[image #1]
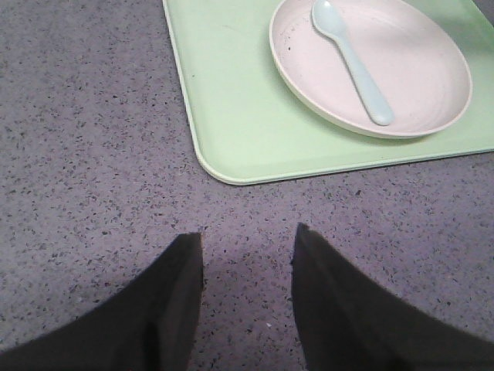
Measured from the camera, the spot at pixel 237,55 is 361 millimetres away.
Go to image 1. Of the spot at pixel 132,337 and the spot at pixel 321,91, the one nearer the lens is the spot at pixel 132,337.
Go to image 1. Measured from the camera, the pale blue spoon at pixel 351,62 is 368 millimetres away.
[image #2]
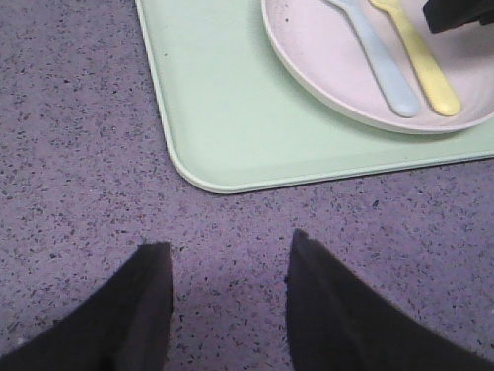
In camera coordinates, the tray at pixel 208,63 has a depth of 338 millimetres.
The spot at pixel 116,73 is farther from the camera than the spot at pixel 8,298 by 81 millimetres.
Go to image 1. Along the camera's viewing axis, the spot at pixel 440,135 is 354 millimetres out.
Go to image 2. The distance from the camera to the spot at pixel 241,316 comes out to 260 millimetres.
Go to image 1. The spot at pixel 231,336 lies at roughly 236 millimetres from the camera.
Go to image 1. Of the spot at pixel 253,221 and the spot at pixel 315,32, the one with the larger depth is the spot at pixel 315,32.
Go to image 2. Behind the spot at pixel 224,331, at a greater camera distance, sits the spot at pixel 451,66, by 128 millimetres.
